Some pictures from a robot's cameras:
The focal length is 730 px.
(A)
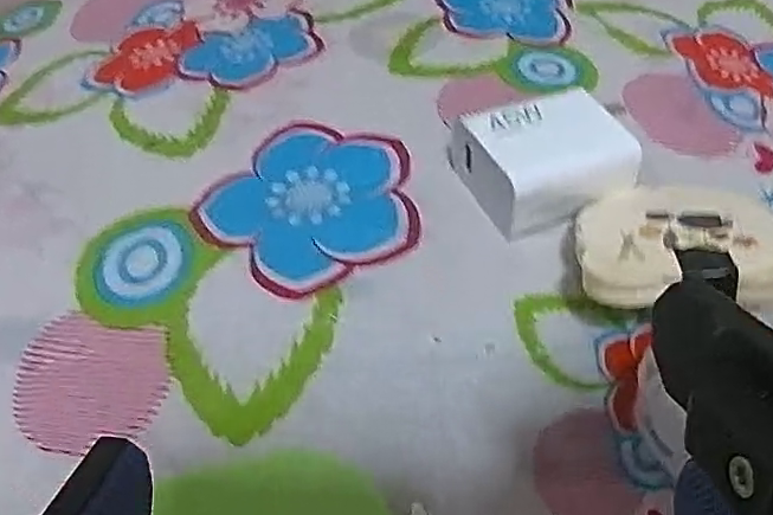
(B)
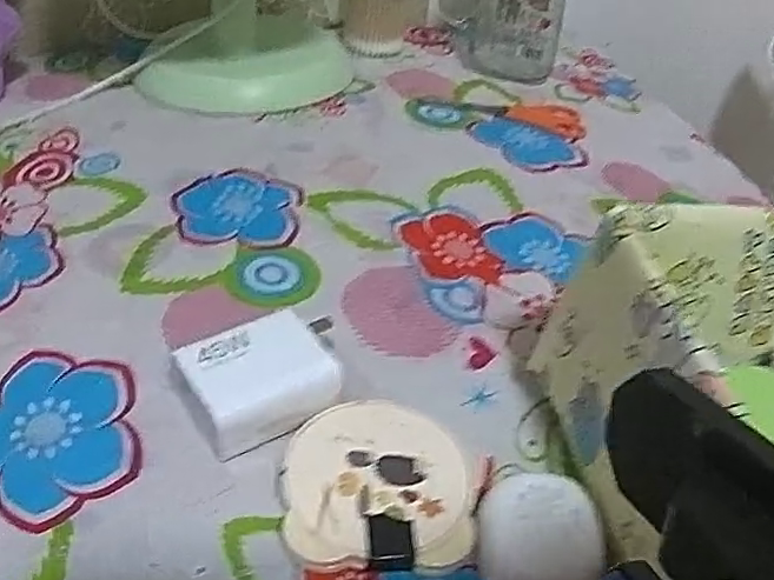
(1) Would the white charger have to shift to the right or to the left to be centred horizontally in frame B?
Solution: right
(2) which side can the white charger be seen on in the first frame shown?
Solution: right
